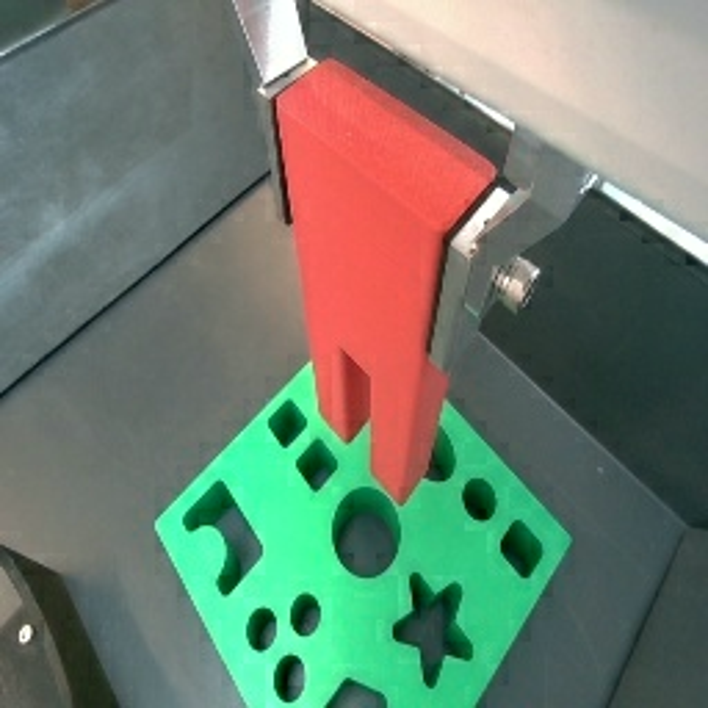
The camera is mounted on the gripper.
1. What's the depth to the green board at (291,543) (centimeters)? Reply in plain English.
Close to 33 centimeters.
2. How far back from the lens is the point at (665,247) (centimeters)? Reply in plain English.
I'd estimate 30 centimeters.
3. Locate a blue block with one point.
I can't answer that: there isn't a blue block in the photo.
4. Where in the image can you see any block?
(377,291)
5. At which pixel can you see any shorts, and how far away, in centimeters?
I'd need a view that shows the shorts, and this one doesn't.
